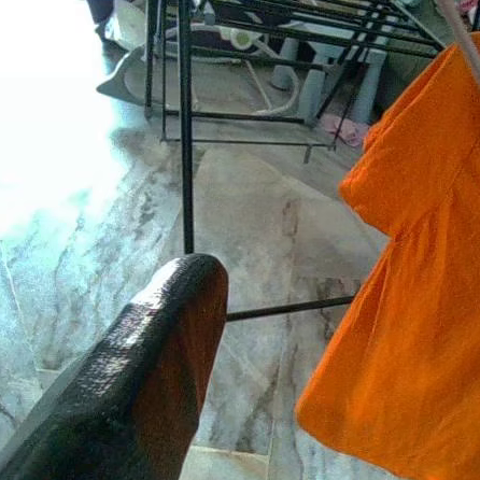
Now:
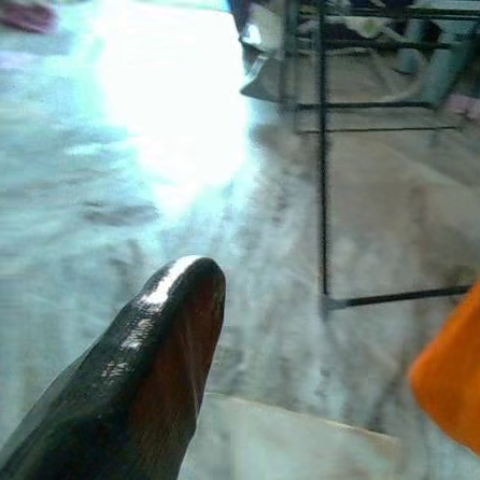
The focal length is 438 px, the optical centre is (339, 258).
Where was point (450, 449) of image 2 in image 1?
[320, 461]
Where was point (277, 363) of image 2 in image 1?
hidden
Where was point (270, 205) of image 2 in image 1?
[133, 215]
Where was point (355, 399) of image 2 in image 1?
[223, 420]
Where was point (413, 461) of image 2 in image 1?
[283, 477]
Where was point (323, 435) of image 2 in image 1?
[187, 462]
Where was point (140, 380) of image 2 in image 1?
on the gripper
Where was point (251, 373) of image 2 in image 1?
hidden
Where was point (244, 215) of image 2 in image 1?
[103, 226]
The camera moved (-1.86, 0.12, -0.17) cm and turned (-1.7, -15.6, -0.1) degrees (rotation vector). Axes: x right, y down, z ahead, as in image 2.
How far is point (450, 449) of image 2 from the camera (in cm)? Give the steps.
Match in image 1: (320, 461)
Lens distortion: small
Corrected for the turn = (320, 461) rotated by (1.7, 15.6, 0.1) degrees = (440, 450)
Parallax in x = 440 - 450 = -10 px
Pixels from centre = 440 - 339 = 101 px
Depth = (focal length × move right - pixels from centre × move ahead) / parallax = (438 × (-1.86) - 101 × (-0.17)) / (-10) = (-814.68 - (-17.17)) / (-10) = -797.51 / (-10) = 79.8 cm
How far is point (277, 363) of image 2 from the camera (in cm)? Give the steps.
Match in image 1: hidden, so can't triangulate
Depth ≈ 86.0 cm
